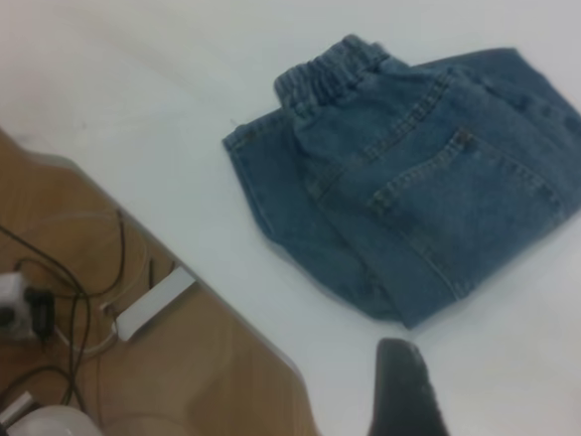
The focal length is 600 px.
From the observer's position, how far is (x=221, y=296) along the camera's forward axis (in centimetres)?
47.0

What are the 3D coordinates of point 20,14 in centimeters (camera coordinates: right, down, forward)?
(-31.0, -23.4, 70.0)

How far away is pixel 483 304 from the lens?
442 mm

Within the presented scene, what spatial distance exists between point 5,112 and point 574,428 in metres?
0.571

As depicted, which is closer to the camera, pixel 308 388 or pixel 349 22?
pixel 308 388

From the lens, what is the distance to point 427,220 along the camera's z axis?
416 millimetres

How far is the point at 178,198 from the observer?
530 mm

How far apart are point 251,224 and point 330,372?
0.472 ft

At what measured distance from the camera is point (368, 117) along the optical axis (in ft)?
1.548

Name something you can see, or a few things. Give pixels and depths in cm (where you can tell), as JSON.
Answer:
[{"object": "wooden floor", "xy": [206, 393]}, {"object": "pants", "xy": [423, 174], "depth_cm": 43.0}, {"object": "white power strip", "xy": [153, 304]}]

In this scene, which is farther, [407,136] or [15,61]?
[15,61]

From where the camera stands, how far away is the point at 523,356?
41.9 centimetres

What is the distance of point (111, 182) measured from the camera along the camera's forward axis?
548 mm

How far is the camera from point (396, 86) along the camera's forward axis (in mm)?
480

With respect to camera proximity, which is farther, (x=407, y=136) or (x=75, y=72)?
(x=75, y=72)

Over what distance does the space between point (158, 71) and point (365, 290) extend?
0.341 meters

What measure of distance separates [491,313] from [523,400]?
0.064 metres

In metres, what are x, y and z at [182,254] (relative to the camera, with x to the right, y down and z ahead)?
(-0.089, 0.030, 0.495)
